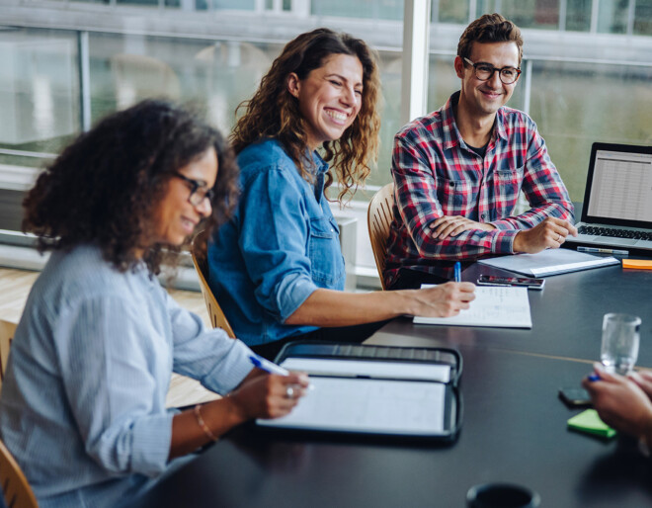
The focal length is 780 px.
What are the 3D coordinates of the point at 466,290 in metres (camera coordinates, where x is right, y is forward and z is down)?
(0.32, 1.78, 0.08)

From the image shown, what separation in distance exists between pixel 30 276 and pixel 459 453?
393 centimetres

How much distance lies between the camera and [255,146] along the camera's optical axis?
1919 mm

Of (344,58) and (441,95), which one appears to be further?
(441,95)

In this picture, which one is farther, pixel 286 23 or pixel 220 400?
pixel 286 23

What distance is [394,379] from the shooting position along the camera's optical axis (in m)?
1.35

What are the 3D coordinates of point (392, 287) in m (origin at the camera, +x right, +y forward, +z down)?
(0.22, 2.62, 0.11)

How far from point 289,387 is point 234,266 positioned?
0.73 metres

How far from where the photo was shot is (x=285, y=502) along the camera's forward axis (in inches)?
39.9

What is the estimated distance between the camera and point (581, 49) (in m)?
3.76

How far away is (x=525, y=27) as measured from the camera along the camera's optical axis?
3801mm

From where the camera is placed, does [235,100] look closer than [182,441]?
No

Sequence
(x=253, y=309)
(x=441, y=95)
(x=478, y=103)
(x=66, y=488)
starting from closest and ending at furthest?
(x=66, y=488), (x=253, y=309), (x=478, y=103), (x=441, y=95)

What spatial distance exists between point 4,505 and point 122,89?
12.1 ft

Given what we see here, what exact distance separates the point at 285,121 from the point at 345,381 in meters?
0.85

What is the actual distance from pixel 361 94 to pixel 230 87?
2248 millimetres

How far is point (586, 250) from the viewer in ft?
8.07

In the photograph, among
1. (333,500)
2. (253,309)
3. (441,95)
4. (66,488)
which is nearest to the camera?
(333,500)

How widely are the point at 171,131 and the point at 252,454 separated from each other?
0.52 metres

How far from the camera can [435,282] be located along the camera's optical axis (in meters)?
2.54

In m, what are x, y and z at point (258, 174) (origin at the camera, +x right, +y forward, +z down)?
(-0.16, 1.85, -0.19)

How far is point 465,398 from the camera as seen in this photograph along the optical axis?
1343mm

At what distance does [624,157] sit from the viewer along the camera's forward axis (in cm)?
254
